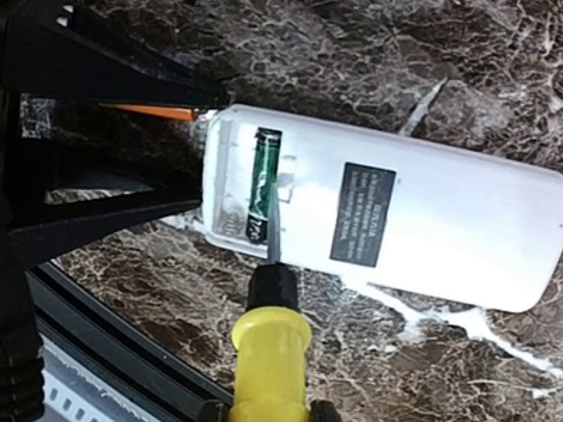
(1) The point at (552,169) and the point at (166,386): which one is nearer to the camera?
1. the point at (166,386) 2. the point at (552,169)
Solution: 2
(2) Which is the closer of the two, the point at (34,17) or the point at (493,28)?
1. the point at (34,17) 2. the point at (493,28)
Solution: 1
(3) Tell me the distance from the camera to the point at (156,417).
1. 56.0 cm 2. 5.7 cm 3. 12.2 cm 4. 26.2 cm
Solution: 4
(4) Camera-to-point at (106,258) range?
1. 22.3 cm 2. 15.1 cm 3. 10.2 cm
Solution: 1
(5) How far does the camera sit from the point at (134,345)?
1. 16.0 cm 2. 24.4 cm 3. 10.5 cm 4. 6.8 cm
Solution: 2
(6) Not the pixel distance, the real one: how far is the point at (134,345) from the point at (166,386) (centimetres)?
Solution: 2.9 cm
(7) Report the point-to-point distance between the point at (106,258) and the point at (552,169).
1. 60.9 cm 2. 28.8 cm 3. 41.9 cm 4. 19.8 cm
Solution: 4
